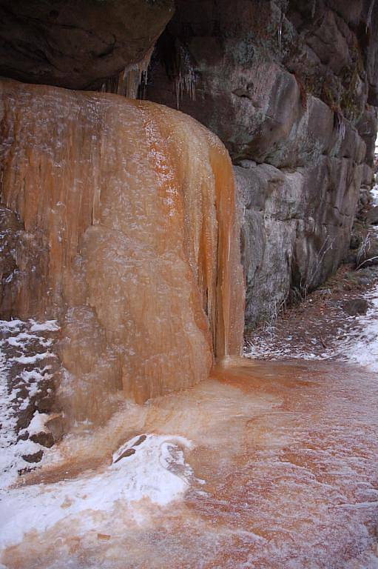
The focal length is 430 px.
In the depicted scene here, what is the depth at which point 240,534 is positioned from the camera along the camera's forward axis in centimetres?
209

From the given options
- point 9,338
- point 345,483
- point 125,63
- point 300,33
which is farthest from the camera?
point 300,33

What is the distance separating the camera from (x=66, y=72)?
3.66 m

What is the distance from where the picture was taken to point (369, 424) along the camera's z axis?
3252 mm

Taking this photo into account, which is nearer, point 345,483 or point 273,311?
point 345,483

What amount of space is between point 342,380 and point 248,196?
9.93 ft

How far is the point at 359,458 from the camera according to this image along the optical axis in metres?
2.72

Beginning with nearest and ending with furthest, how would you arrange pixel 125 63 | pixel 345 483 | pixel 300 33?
pixel 345 483 < pixel 125 63 < pixel 300 33

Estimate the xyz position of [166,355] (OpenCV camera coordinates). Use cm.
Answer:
(-20, 64, 387)

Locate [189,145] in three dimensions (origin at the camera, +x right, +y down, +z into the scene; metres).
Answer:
(0.01, -1.39, 4.36)

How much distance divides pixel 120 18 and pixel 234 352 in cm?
374

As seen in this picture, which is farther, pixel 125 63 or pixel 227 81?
pixel 227 81

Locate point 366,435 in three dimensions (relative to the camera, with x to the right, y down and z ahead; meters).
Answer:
(1.25, 1.06, 3.06)

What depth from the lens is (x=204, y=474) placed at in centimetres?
260

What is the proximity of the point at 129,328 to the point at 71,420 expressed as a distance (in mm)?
872

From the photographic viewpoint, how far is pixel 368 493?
235 centimetres

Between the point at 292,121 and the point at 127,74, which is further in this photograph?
the point at 292,121

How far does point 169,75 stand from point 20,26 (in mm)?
2473

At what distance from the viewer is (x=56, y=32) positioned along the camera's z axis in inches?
132

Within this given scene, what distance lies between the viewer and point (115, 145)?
12.4 ft

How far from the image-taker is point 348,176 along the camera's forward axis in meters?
9.23

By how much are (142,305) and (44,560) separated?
2.10m

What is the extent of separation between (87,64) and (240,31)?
2.76 meters
